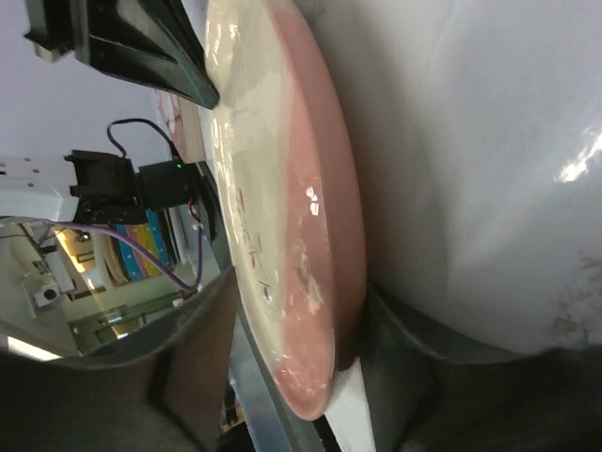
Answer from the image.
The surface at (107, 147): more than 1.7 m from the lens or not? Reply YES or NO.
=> NO
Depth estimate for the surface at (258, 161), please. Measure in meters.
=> 0.193 m or so.
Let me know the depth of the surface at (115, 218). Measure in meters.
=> 0.450 m or so.
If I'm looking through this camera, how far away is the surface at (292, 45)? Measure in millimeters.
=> It's 102 mm away.
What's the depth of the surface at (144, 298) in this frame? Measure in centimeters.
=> The depth is 577.1 cm.
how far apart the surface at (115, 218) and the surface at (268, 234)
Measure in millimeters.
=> ~328 mm
